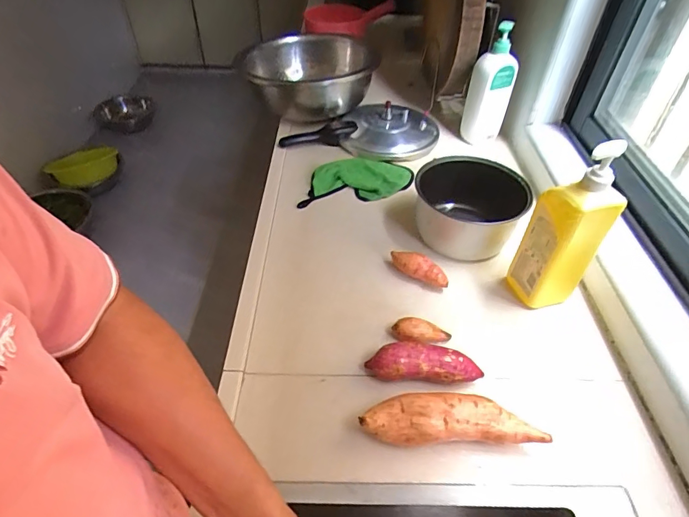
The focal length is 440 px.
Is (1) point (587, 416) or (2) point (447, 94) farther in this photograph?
(2) point (447, 94)

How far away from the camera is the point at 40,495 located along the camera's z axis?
0.786 feet

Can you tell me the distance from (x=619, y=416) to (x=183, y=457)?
570 millimetres

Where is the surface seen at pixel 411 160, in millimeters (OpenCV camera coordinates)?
(156, -228, 1019)

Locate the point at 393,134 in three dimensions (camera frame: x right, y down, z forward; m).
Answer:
(0.120, -0.301, 1.063)

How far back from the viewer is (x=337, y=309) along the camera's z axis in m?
0.745

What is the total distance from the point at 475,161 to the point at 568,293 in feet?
1.007

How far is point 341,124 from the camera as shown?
1062 millimetres

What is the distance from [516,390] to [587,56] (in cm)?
74.0

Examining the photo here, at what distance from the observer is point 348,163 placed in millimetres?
996

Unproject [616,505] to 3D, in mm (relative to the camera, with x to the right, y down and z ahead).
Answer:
(321, 291, 515)

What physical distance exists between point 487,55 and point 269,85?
19.26 inches

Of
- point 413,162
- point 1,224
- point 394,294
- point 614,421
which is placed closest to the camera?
point 1,224

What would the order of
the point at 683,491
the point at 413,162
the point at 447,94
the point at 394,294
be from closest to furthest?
1. the point at 683,491
2. the point at 394,294
3. the point at 413,162
4. the point at 447,94

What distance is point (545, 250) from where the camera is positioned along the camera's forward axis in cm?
66.4

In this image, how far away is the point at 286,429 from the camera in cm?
57.9

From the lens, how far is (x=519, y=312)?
0.730m

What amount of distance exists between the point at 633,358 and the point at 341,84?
80.8 centimetres

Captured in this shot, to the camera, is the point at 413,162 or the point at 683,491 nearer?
the point at 683,491

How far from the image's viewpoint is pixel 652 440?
1.899 feet

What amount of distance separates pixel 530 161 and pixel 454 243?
16.47 inches

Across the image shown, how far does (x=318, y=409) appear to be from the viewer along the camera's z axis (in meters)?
0.600

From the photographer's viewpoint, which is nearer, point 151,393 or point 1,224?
point 1,224
